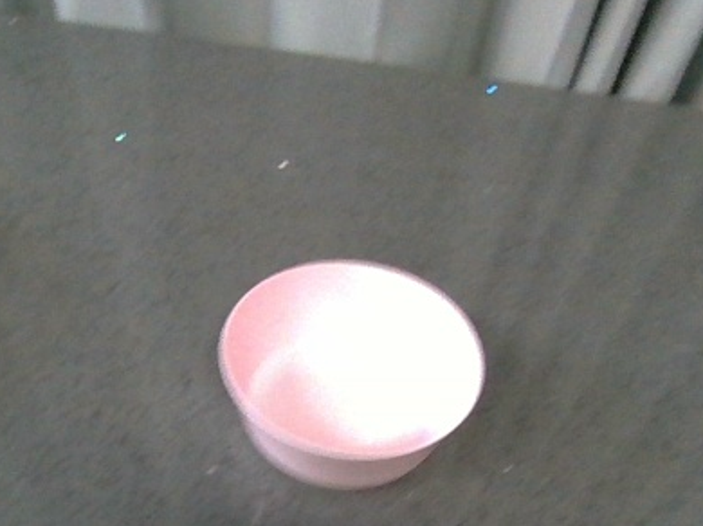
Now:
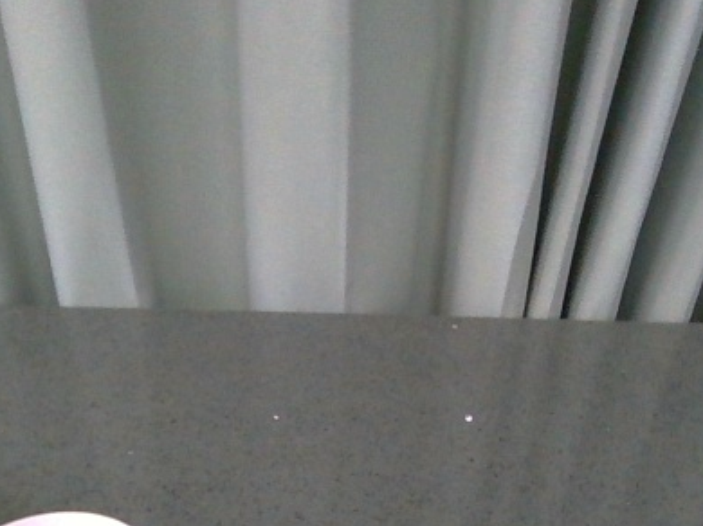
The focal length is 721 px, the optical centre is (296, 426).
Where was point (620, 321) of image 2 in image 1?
[675, 105]
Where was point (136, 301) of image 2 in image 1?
[142, 23]
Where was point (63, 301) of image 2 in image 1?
[62, 14]
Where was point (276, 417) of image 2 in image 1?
[284, 164]
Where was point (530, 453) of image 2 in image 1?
[546, 232]
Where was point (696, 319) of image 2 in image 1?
out of view
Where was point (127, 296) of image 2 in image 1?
[133, 16]
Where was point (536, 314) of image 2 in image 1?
[583, 87]
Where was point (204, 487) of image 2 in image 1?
[200, 228]
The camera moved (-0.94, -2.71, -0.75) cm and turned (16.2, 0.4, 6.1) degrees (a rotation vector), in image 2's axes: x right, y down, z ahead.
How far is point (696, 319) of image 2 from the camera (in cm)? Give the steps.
Match in image 1: out of view, so can't triangulate
Estimated depth: about 68.4 cm
